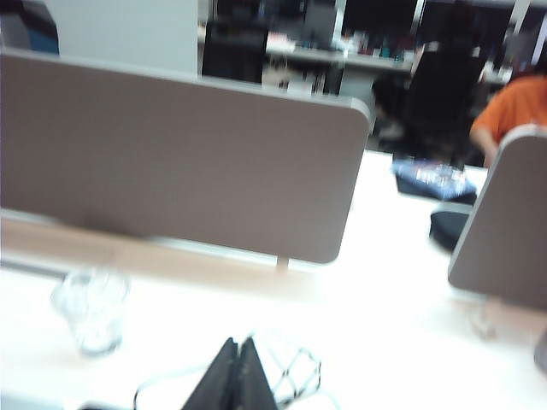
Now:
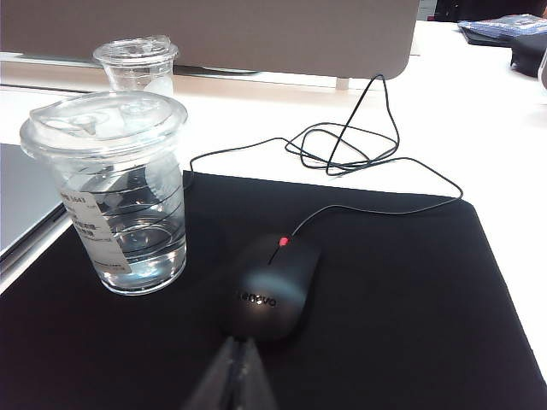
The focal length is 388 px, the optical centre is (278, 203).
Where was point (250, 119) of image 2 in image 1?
[193, 319]
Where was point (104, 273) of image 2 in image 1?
out of view
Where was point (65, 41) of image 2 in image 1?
[19, 199]
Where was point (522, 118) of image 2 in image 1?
[430, 320]
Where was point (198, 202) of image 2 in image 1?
out of view
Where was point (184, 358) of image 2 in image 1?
out of view
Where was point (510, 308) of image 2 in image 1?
out of view
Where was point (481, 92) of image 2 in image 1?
[400, 277]
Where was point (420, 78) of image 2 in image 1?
[352, 250]
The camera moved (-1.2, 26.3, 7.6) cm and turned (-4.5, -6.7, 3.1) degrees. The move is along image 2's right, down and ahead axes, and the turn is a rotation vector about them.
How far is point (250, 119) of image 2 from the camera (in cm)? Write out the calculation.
Same point in image 1: (193, 319)
Lens distortion: small
Without the rotation = (193, 319) rotated by (4.5, 6.7, -3.1) degrees = (246, 288)
Disparity in y = 288 - 119 = 169 px
Pixels from centre = 288 - 203 = 85 px
Depth = (focal length * move down - pixels from centre * move ahead) / disparity = (388 * 26.3 - 85 * 7.6) / 169 = (10204.4 - 646) / 169 = 9558.4 / 169 = 56.6 cm
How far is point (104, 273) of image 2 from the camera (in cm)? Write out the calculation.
Same point in image 1: out of view, so can't triangulate
Estimated depth ≈ 27.4 cm
